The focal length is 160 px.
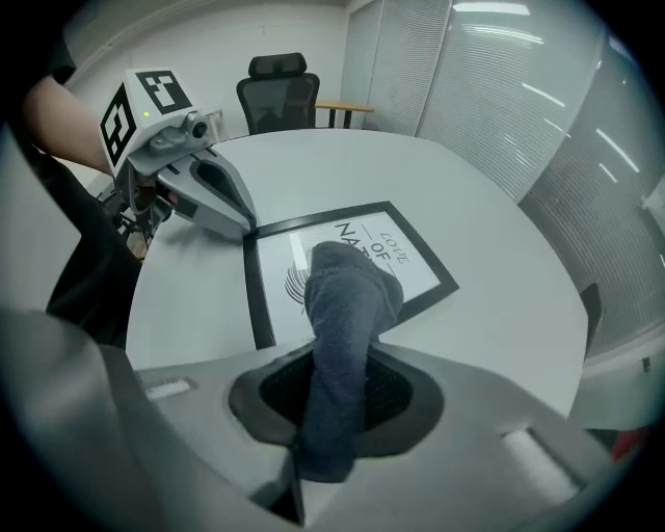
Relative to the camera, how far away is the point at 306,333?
0.124 m

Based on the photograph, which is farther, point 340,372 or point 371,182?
point 371,182

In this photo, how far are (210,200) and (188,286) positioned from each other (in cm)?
9.4

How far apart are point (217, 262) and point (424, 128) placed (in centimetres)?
171.9

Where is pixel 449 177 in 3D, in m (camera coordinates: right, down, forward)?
(0.317, -0.238, 0.350)

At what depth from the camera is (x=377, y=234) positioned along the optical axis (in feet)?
0.628

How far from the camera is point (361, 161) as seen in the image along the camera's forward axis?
0.318 meters

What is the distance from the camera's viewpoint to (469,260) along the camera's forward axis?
188 millimetres

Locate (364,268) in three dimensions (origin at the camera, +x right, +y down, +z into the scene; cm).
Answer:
(2.0, 0.4, 10.6)

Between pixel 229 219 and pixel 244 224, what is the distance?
0.053ft

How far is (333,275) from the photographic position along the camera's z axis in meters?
0.103

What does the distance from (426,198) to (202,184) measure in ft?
1.087

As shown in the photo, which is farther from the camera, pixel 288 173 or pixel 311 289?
pixel 288 173

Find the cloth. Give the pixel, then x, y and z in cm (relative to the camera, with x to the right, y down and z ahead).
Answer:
(349, 302), at (0.9, 2.3, 9.0)

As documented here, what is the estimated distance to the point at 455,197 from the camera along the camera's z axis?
285 mm

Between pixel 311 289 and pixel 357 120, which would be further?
pixel 357 120

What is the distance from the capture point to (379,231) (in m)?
0.194

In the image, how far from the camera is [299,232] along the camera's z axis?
184mm
